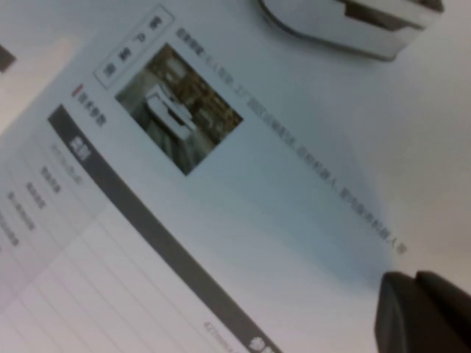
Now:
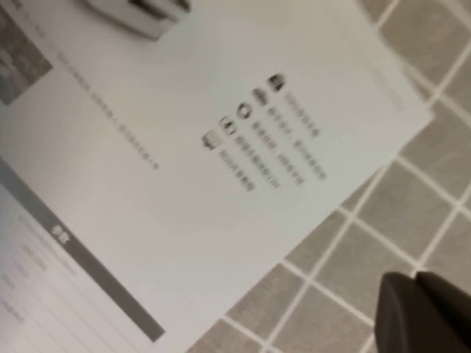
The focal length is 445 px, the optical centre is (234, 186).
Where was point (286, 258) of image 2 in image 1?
out of view
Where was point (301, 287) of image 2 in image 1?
out of view
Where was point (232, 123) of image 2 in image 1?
out of view
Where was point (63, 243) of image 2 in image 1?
out of view
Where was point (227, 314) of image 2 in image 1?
out of view
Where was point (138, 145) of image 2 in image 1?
[364, 221]
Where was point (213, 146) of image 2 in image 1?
out of view
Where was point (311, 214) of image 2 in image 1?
out of view
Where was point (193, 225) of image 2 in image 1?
hidden
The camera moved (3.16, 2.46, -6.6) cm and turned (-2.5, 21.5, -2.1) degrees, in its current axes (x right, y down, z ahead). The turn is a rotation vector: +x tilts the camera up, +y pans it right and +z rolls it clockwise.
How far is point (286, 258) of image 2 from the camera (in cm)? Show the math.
In image 1: out of view, so can't triangulate
Depth ≈ 23.5 cm
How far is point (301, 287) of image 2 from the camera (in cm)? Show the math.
In image 1: out of view, so can't triangulate
Depth ≈ 23.8 cm
